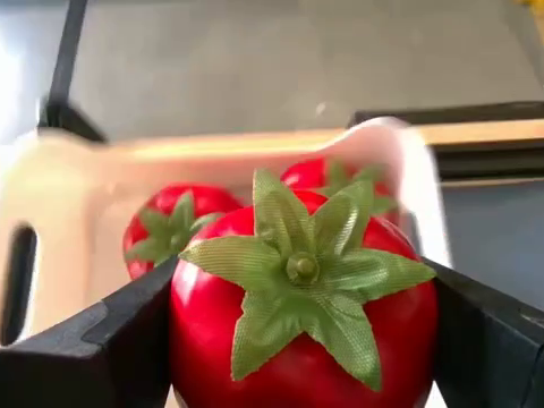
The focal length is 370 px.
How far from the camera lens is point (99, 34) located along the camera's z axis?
139.9 cm

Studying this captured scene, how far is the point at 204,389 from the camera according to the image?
0.241 ft

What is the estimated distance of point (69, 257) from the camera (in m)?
0.227

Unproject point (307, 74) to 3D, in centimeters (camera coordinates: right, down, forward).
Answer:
(12.3, -44.9, 127.5)

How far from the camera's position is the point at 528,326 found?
0.064m

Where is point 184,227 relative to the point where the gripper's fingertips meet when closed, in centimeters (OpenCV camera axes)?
(-5.4, -0.8, 8.1)

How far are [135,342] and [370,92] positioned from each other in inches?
50.43

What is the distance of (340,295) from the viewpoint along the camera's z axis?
0.239 ft

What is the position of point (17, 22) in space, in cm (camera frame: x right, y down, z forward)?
(-104.6, -74.8, 147.9)

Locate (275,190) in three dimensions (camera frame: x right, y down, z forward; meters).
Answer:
(0.001, -0.003, 0.081)

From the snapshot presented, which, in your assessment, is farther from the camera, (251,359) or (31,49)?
(31,49)

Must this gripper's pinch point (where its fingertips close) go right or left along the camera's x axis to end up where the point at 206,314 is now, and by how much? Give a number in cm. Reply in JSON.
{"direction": "left", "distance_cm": 2.1}

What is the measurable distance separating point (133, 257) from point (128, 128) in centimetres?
117.8

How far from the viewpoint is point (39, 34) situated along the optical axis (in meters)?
1.454

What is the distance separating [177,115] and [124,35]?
434mm

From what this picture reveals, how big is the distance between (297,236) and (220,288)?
19 mm

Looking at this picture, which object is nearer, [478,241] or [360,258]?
[360,258]

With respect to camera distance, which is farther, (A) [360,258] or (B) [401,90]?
(B) [401,90]

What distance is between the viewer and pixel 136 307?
2.83 inches

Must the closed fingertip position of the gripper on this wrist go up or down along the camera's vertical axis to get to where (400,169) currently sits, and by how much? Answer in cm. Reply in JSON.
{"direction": "up", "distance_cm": 3.8}

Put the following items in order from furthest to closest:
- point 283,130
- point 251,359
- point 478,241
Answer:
point 283,130, point 478,241, point 251,359

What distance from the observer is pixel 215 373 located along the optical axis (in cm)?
7.2

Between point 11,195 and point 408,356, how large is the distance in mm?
222

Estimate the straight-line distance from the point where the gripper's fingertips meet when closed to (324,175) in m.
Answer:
0.088

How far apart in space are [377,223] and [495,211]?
195 mm

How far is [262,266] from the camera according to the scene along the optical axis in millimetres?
75

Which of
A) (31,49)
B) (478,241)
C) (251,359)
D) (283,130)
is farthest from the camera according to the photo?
(31,49)
